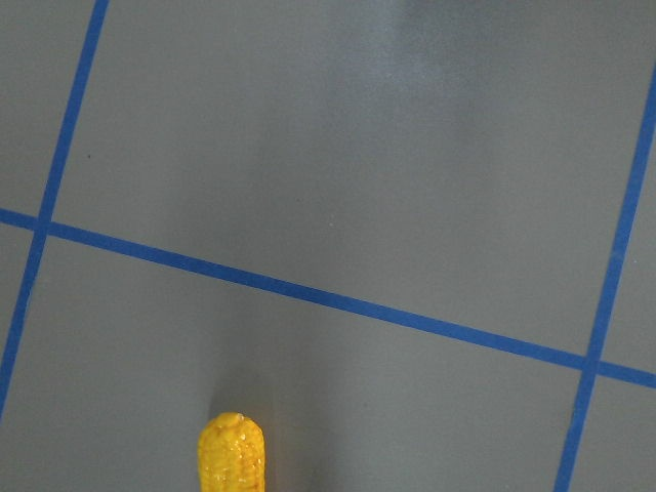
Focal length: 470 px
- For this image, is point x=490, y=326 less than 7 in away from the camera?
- Nope.
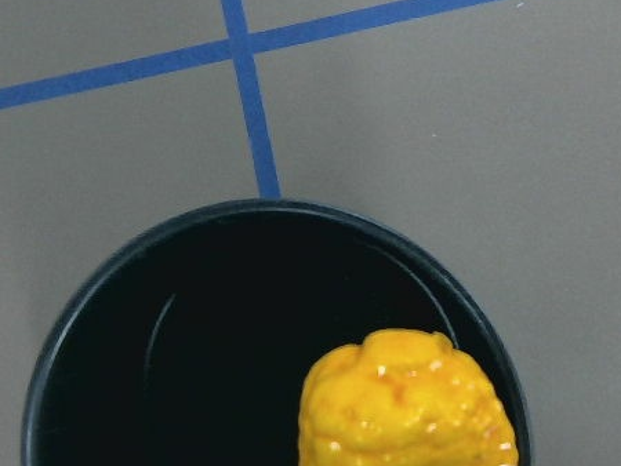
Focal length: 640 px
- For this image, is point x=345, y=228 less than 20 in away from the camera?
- Yep.
